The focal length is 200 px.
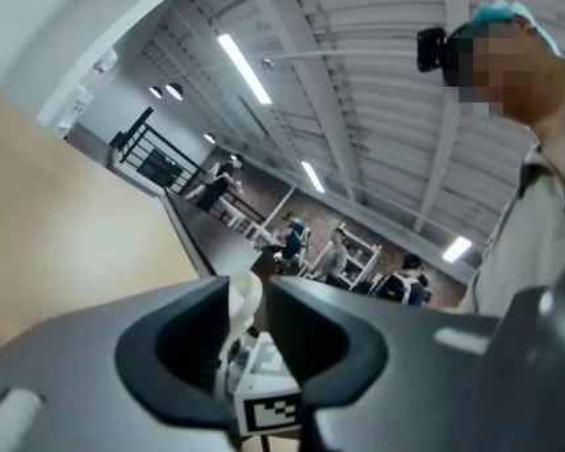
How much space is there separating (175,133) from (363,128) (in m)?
4.320

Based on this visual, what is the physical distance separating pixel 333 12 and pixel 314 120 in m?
2.031

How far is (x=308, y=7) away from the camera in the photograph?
1.223 metres

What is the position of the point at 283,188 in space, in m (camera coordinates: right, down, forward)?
(0.033, -0.983, 5.216)

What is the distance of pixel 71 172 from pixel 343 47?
241.0cm

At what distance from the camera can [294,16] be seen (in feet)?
4.162

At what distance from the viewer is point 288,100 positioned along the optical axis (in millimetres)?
3071

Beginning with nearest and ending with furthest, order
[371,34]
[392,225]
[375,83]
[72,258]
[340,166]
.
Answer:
[72,258] → [371,34] → [375,83] → [340,166] → [392,225]

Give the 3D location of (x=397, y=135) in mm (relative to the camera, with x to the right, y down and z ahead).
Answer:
(1571, -1107, 2348)

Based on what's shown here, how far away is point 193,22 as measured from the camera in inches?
73.80

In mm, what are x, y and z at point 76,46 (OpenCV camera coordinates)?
(-1037, -885, 400)

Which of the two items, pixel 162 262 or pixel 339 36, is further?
pixel 339 36

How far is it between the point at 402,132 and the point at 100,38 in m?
3.087

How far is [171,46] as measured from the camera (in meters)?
2.896

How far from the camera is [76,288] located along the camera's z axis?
0.203 meters

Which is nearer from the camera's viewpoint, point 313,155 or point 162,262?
point 162,262

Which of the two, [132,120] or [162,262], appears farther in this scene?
[132,120]

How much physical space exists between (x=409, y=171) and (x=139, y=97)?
606.8 centimetres

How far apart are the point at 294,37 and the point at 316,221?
156.46 inches

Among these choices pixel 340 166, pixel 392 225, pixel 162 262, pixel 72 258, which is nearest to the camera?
pixel 72 258

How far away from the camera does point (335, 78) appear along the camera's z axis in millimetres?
2013

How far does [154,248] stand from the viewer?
47.6 cm

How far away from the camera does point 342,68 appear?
182.4cm
